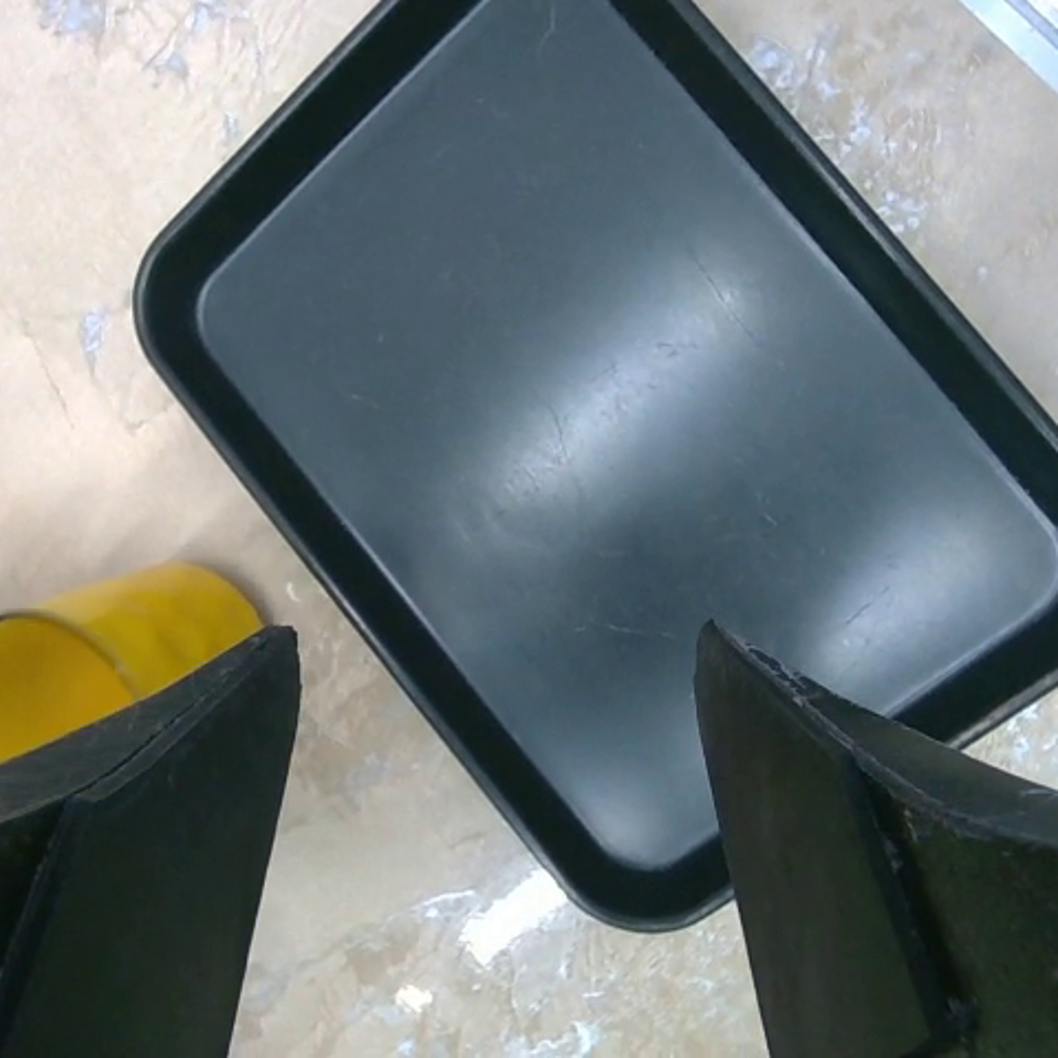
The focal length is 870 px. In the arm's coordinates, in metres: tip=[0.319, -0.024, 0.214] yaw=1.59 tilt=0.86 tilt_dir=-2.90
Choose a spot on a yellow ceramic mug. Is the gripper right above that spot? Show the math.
Yellow ceramic mug: at (47, 671)
Spot straight below the gripper: (625, 566)
Error right in the picture ≈ -0.202 m
Error up in the picture ≈ -0.037 m
Picture right, in the arm's axes = (cos(yaw), sin(yaw)) = (cos(1.59), sin(1.59)) = (-0.019, 1.000)
Picture up, in the arm's axes = (-sin(yaw), cos(yaw)) = (-1.000, -0.019)
Move = error right × picture right + error up × picture up = -0.202 × (-0.019, 1.000) + (-0.037) × (-1.000, -0.019) = (0.041, -0.201) m
Target = tip + move = (0.319, -0.024) + (0.041, -0.201) = (0.360, -0.225) m
Distance to move = √(0.041² + (-0.201)²) = 0.205 m
Lined up (within 0.02 m)? 0.205 ≥ 0.02, so no
